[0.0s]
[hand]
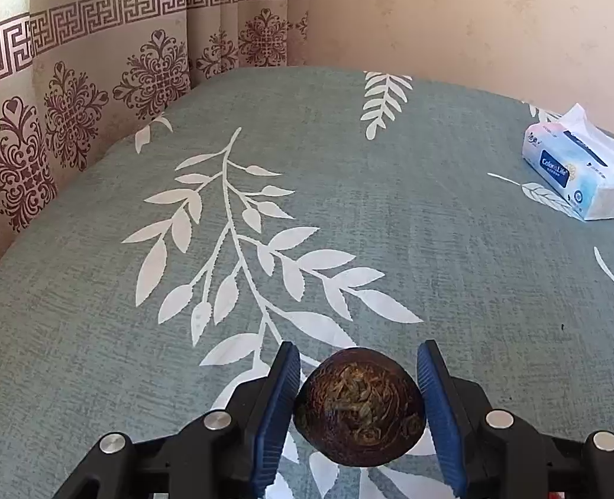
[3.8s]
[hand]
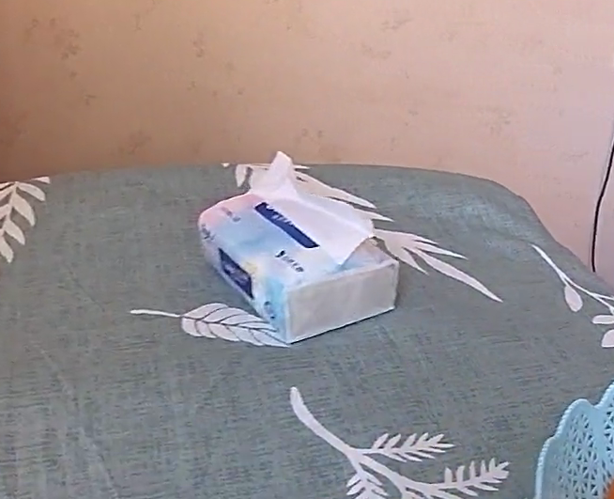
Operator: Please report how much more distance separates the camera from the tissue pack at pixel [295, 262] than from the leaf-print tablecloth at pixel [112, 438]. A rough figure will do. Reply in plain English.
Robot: The distance from the camera to the tissue pack at pixel [295, 262] exceeds that to the leaf-print tablecloth at pixel [112, 438] by 3 inches.
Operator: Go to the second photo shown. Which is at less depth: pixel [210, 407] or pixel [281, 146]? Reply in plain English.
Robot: Depth-wise, of pixel [210, 407] and pixel [281, 146], the nearer is pixel [210, 407].
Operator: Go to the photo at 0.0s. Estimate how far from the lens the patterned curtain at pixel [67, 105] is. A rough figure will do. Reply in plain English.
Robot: Along the camera's viewing axis, the patterned curtain at pixel [67, 105] is 14 inches out.
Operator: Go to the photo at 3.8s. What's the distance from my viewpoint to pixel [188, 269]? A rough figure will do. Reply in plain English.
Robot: Pixel [188, 269] has a depth from the camera of 17 inches.
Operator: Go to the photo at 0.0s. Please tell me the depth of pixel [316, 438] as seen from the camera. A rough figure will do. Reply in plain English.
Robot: Pixel [316, 438] has a depth from the camera of 4 inches.
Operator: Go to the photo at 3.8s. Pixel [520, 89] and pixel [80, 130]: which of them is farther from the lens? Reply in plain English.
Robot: Comparing pixel [520, 89] with pixel [80, 130], the object at greater depth is pixel [520, 89].
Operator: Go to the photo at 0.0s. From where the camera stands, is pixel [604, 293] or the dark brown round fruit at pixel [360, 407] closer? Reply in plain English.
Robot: Looking at pixel [604, 293] and the dark brown round fruit at pixel [360, 407], the camera sits closer to the dark brown round fruit at pixel [360, 407].
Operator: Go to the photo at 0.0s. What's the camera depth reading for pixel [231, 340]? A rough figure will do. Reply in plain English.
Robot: The camera sees pixel [231, 340] at a depth of 8 inches.
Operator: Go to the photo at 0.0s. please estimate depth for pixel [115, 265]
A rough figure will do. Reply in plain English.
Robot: Along the camera's viewing axis, pixel [115, 265] is 9 inches out.
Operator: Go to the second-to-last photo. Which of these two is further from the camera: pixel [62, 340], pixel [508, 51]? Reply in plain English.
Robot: Comparing how far pixel [62, 340] and pixel [508, 51] are from the camera, the farther is pixel [508, 51].
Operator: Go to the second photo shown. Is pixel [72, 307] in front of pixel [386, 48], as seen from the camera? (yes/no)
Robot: yes
